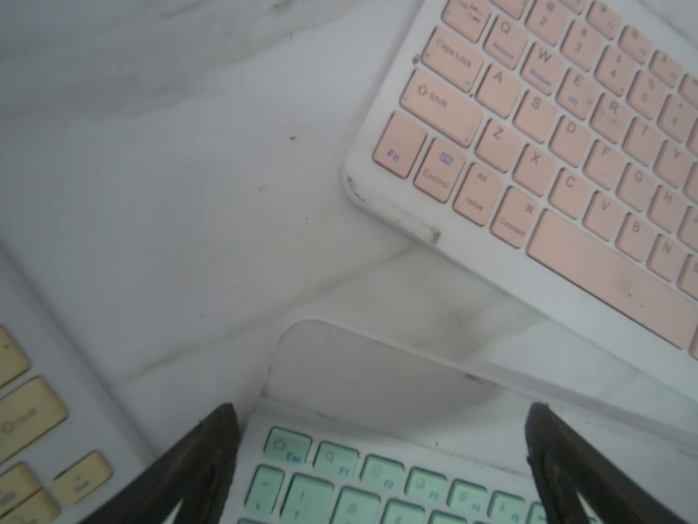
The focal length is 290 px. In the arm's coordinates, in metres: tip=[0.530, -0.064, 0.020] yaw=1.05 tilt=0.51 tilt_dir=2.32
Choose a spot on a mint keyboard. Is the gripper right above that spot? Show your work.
Mint keyboard: pixel (342, 484)
Spot straight below the gripper: (381, 409)
Gap right in the image ≈ -0.013 m
Gap up in the image ≈ -0.023 m
Image right, in the arm's axes = (cos(yaw), sin(yaw)) = (cos(1.05), sin(1.05)) = (0.498, 0.867)
Image up, in the arm's axes = (-sin(yaw), cos(yaw)) = (-0.867, 0.498)
Move = gap right × image right + gap up × image up = -0.013 × (0.498, 0.867) + (-0.023) × (-0.867, 0.498) = (0.013, -0.023) m
New position = tip + move = (0.530, -0.064) + (0.013, -0.023) = (0.543, -0.087) m
Distance to move = √(0.013² + (-0.023)²) = 0.026 m
Lined up (within 0.02 m)? 0.026 ≥ 0.02, so no
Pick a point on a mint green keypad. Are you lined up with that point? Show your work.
Mint green keypad: pixel (307, 503)
Spot straight below the gripper: (381, 409)
Gap right in the image ≈ -0.025 m
Gap up in the image ≈ -0.027 m
Image right, in the arm's axes = (cos(yaw), sin(yaw)) = (cos(1.05), sin(1.05)) = (0.498, 0.867)
Image up, in the arm's axes = (-sin(yaw), cos(yaw)) = (-0.867, 0.498)
Move = gap right × image right + gap up × image up = -0.025 × (0.498, 0.867) + (-0.027) × (-0.867, 0.498) = (0.011, -0.035) m
New position = tip + move = (0.530, -0.064) + (0.011, -0.035) = (0.541, -0.099) m
Distance to move = √(0.011² + (-0.035)²) = 0.037 m
Lined up (within 0.02 m)? 0.037 ≥ 0.02, so no
